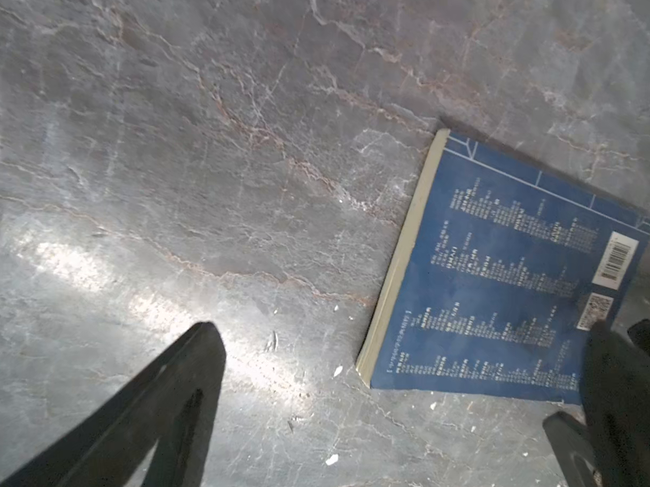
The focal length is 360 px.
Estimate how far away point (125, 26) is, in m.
0.130
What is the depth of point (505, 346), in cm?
22.7
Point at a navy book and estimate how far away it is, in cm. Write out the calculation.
Position in the image: (503, 278)
Edge pixels: (469, 393), (548, 166)
Size in pixels = √((548 - 469)² + (393 - 166)²) = 240 px
Real size ≈ 13.9 cm
Distance = focal length × real size / size in pixels = 360 × 13.9 / 240 = 20.9 cm
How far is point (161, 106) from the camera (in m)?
0.139
